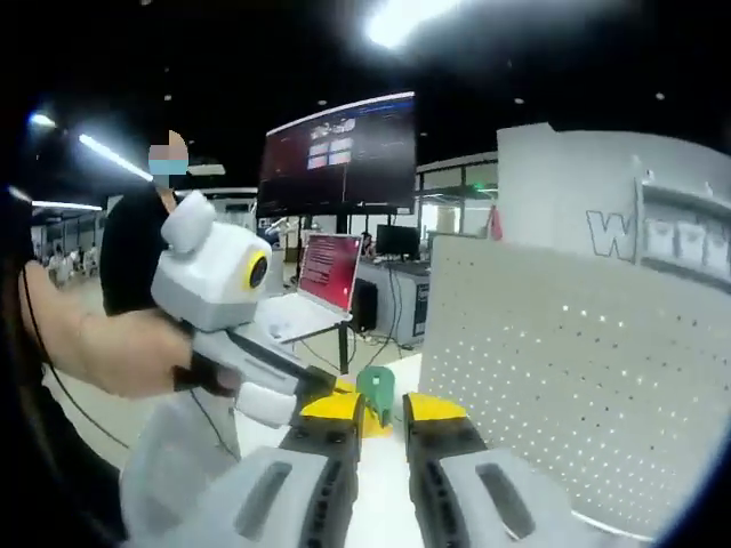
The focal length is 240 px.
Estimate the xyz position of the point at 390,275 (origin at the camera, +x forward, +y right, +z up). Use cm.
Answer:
(262.3, 11.1, 4.9)

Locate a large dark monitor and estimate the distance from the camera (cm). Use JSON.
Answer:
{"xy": [343, 148], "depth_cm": 61.6}

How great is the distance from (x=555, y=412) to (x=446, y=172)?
458.7 cm

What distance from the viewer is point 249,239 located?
12.7cm

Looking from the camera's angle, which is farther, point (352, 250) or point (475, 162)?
point (475, 162)

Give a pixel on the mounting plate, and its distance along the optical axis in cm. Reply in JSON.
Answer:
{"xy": [571, 399], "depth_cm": 20.2}

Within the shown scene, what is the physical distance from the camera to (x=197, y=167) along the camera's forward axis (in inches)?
135.33

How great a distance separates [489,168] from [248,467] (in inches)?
164.45

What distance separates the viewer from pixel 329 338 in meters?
2.437

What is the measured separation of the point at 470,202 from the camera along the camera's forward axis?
12.405 ft

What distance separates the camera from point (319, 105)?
2232mm

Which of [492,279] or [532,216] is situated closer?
[492,279]

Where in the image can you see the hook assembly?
(376, 387)

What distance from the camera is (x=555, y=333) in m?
0.233

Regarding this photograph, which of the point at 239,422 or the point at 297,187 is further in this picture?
the point at 297,187

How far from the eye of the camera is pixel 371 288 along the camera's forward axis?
267.2 cm

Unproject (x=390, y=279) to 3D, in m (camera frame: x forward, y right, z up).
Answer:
(2.626, 0.111, 0.011)

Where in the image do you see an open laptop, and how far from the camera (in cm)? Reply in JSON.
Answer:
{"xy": [326, 274], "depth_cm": 80.9}

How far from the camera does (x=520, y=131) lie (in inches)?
85.48

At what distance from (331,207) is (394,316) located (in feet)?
6.811

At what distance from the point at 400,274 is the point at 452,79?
217.1 cm
